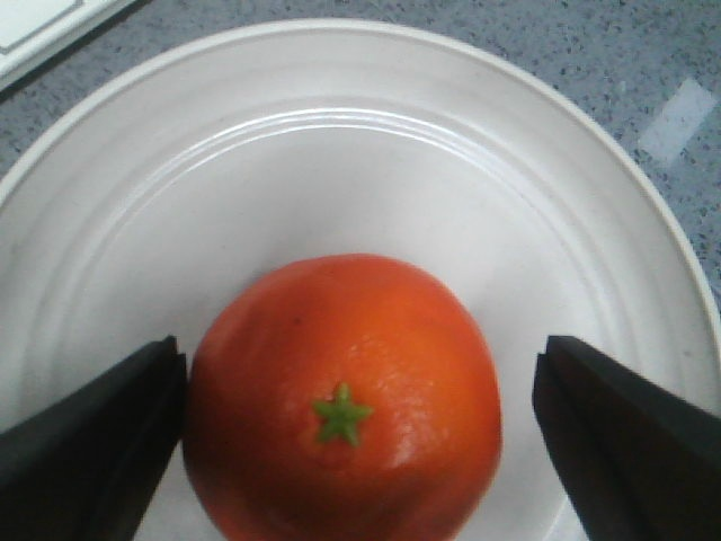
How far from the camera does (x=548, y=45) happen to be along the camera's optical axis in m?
0.21

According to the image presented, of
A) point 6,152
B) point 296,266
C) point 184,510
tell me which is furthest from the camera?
point 6,152

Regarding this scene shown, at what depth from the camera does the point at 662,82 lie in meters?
0.21

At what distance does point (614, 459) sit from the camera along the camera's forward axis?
0.270 feet

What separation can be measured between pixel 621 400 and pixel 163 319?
0.390ft

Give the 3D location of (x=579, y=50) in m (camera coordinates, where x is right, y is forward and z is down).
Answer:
(0.081, 0.207, -0.073)

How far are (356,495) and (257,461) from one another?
0.02 m

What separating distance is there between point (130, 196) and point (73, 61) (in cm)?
5.4

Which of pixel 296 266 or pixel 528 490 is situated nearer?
pixel 296 266

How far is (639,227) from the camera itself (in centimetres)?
16.3

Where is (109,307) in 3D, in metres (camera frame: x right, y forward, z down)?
(-0.070, 0.154, 0.017)

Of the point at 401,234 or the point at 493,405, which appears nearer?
the point at 493,405

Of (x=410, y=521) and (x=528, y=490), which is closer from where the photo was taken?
(x=410, y=521)

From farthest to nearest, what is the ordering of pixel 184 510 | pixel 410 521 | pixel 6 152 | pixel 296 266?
pixel 6 152
pixel 184 510
pixel 296 266
pixel 410 521

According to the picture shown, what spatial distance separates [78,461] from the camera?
0.07 meters

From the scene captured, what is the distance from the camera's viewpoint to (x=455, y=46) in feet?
0.54

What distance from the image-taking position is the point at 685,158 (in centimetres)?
20.0

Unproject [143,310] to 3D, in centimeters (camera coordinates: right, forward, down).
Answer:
(-6.1, 15.5, 1.8)

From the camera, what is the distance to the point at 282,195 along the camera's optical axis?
0.17 m

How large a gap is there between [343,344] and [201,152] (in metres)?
0.09

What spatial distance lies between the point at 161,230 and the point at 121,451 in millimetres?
88

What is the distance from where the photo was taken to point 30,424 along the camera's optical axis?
2.93 inches
